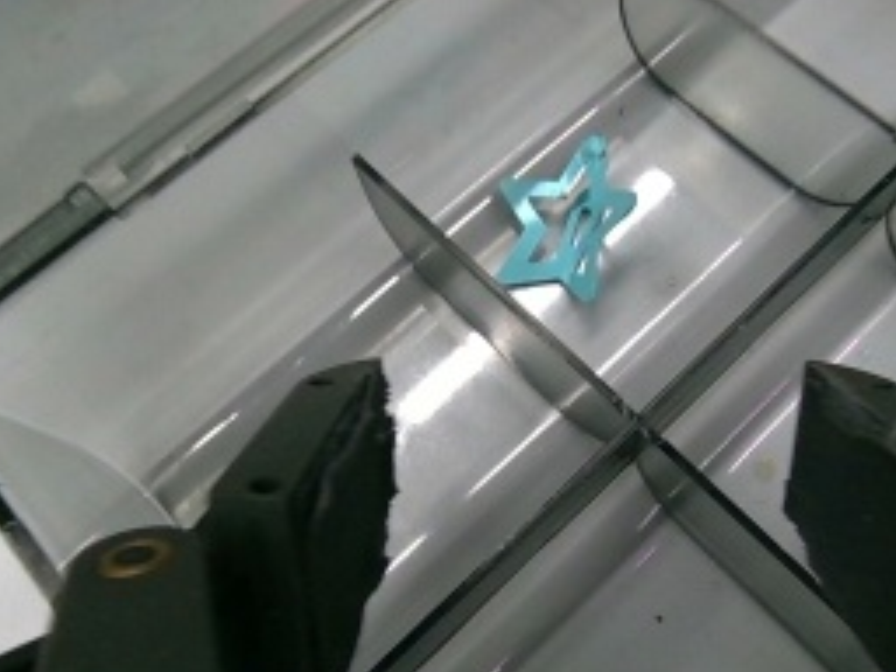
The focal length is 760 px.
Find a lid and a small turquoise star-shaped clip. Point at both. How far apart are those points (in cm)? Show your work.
Lid: pixel (5, 106), depth ≈ 15.1 cm
Small turquoise star-shaped clip: pixel (603, 204), depth ≈ 13.3 cm
Offset in the image plane ≈ 12.2 cm
Depth offset = 15.1 - 13.3 = 1.8 cm
Total distance = √(offset in the image plane² + depth offset²) = √(12.2² + 1.8²) = 12.3 cm
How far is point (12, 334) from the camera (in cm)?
13.6
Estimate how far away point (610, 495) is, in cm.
12.0
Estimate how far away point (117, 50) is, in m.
0.15
